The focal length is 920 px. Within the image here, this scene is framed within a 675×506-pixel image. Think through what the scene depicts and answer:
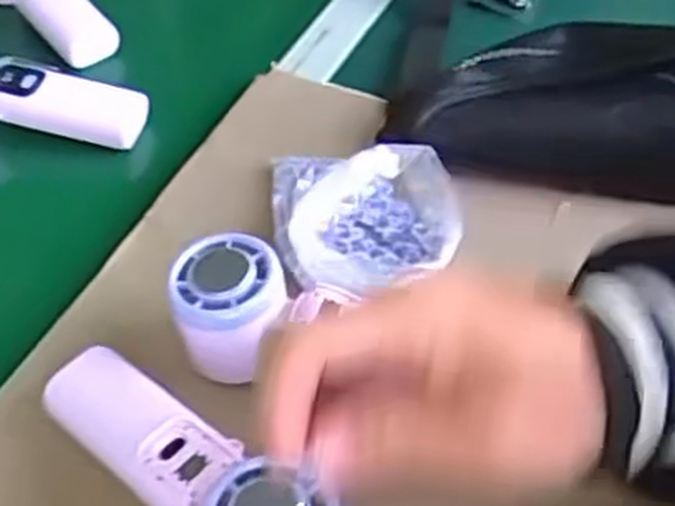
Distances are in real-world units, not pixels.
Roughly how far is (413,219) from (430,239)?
20 mm

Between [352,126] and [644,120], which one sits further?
[352,126]

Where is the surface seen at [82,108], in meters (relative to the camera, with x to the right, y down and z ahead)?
(-0.168, -0.095, 0.593)

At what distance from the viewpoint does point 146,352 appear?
1.576ft

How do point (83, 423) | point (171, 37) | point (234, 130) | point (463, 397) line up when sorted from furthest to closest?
1. point (171, 37)
2. point (234, 130)
3. point (83, 423)
4. point (463, 397)

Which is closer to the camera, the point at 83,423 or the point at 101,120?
the point at 83,423

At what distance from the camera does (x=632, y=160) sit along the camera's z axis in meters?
0.55

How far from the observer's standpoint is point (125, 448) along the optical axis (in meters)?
0.41

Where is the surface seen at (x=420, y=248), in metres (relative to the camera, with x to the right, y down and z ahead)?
(0.045, -0.003, 0.513)

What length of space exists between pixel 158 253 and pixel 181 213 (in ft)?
0.12

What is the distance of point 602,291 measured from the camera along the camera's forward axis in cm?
32.4

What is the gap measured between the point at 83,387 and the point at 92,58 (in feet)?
1.04

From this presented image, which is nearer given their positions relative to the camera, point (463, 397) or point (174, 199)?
point (463, 397)

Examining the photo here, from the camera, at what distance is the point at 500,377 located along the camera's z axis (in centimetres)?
29.3

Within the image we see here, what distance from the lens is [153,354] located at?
481 millimetres

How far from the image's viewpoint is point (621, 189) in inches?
21.85

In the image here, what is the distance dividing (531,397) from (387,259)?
219 mm

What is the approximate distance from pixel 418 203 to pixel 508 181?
2.26 inches

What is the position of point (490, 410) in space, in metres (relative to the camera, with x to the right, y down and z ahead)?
(0.047, 0.049, 0.293)

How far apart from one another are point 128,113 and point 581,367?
1.269 ft

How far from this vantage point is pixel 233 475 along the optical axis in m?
0.37

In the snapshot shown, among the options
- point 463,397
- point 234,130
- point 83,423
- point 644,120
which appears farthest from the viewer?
point 234,130

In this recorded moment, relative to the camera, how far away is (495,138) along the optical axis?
550 millimetres
